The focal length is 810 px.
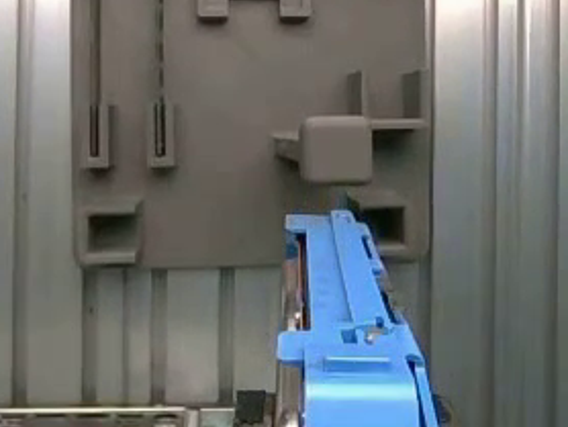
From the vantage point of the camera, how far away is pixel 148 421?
465 mm

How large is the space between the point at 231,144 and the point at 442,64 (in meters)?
0.137

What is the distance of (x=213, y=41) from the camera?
0.459 meters

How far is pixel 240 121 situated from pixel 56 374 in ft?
0.593

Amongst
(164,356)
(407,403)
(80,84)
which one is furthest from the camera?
(164,356)

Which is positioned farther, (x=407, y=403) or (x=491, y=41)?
(x=491, y=41)

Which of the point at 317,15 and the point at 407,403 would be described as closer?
the point at 407,403

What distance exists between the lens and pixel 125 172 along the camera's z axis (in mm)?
463

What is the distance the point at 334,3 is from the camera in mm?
465

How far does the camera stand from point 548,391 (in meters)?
0.507

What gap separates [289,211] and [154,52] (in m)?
0.121

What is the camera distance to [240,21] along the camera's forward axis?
0.460 meters

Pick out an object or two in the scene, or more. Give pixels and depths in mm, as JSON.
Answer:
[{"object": "disk", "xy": [348, 372], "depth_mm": 128}, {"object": "grey fixture plate", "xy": [248, 76], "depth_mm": 464}]

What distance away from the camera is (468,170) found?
491mm

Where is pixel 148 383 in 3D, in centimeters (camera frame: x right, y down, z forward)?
(-7.9, 9.7, 48.7)

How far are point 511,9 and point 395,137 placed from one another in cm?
11.0

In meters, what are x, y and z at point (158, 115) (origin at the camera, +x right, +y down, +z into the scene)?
(-0.071, -0.056, 0.454)

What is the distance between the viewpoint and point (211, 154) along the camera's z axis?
18.42 inches
